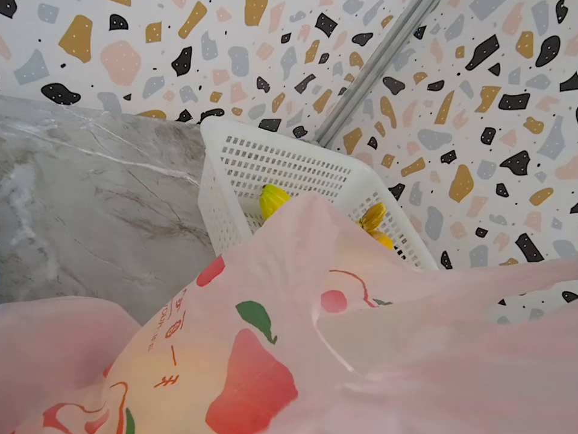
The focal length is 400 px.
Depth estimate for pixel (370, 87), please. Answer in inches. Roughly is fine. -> I'd estimate 35 in.
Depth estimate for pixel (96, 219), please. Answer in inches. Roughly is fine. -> I'd estimate 17 in.
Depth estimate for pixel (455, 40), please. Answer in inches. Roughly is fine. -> I'd estimate 31 in.
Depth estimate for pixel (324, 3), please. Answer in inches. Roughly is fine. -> I'd estimate 28 in.
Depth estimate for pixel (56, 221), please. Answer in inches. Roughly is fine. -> I'd estimate 16 in.
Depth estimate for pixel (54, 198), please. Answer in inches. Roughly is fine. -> I'd estimate 17 in.
